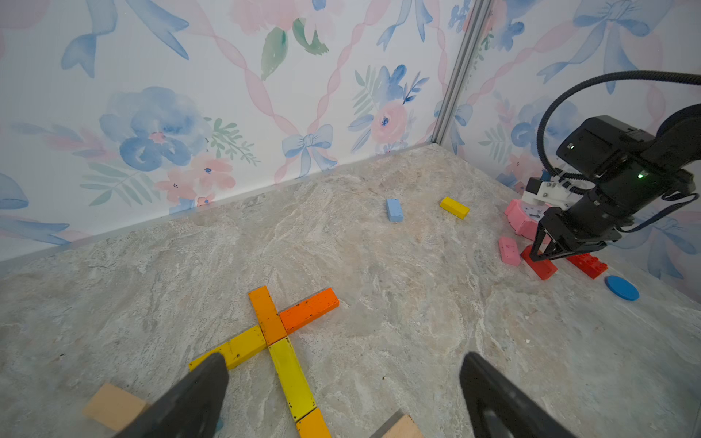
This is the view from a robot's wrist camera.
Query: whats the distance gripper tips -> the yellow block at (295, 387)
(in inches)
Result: Around 10.0in, I'd say.
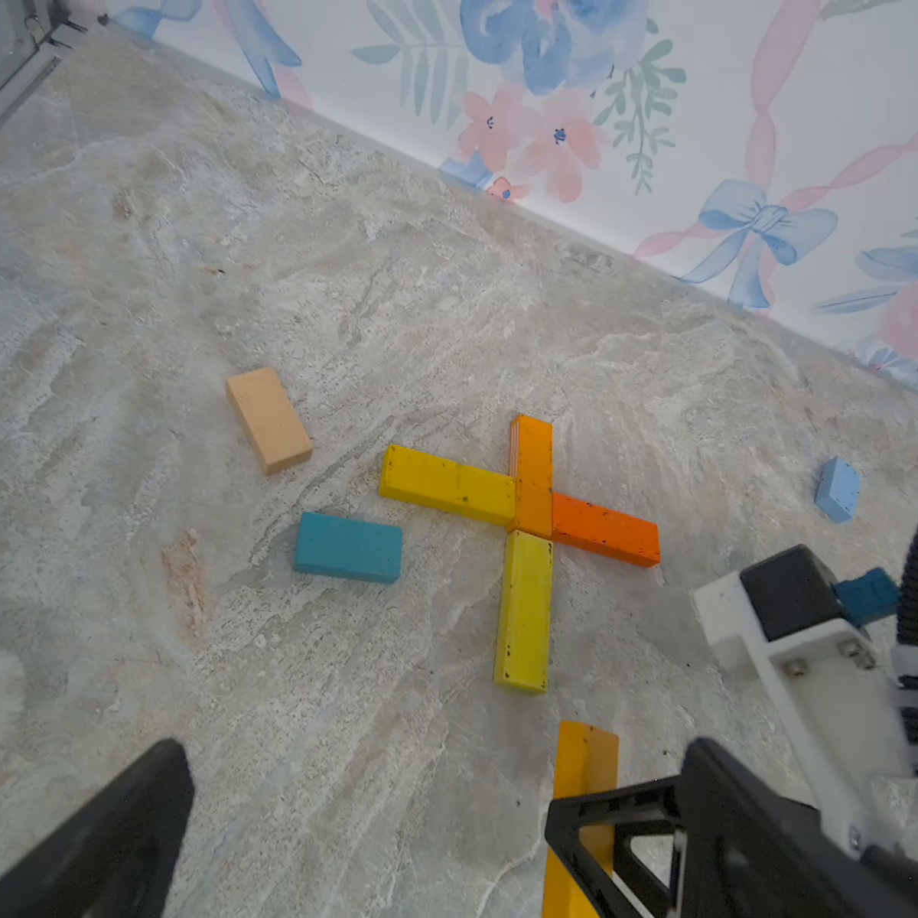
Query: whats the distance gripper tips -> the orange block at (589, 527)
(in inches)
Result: Around 11.0in, I'd say.
